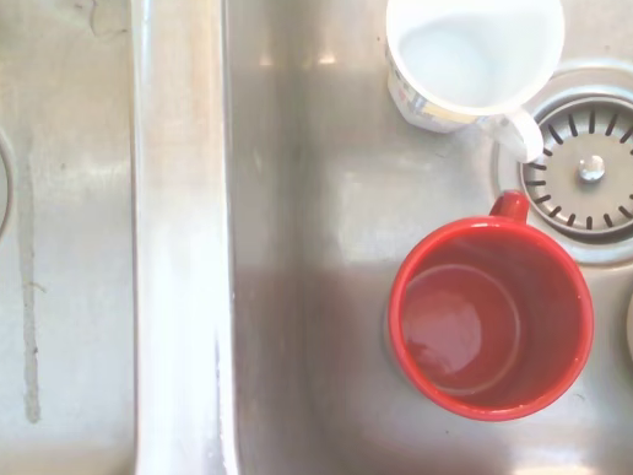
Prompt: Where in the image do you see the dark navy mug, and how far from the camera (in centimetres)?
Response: dark navy mug not visible

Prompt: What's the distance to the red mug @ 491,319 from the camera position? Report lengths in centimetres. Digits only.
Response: 42.2

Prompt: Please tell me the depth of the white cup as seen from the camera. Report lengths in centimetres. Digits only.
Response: 41.3

